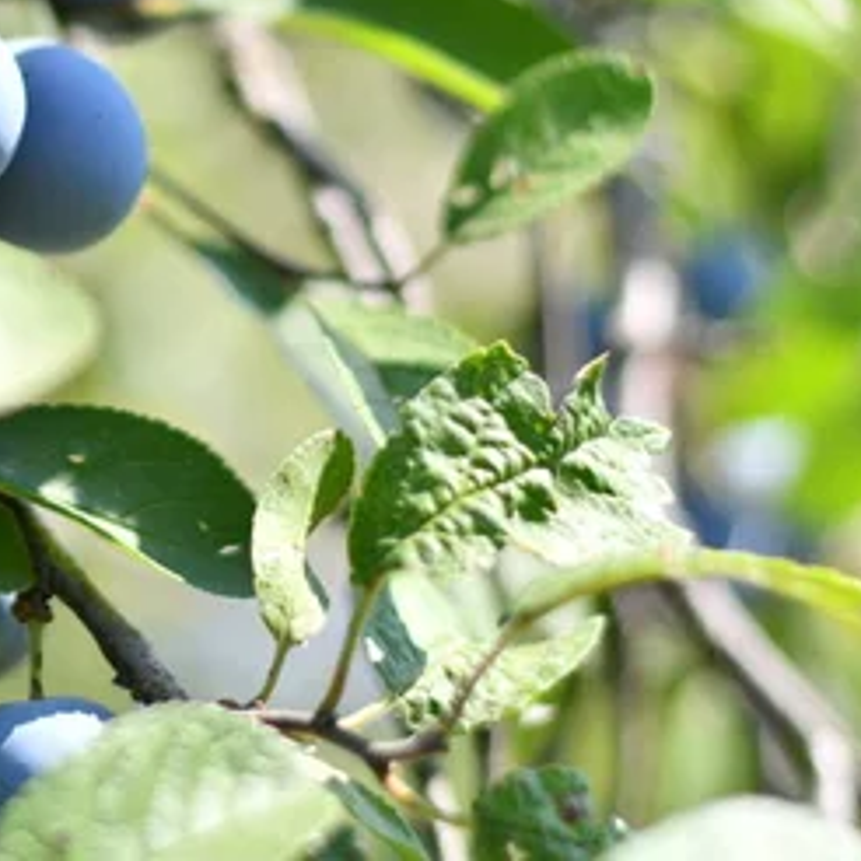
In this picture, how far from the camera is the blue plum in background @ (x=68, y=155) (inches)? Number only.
10.7
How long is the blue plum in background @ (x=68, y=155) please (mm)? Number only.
15
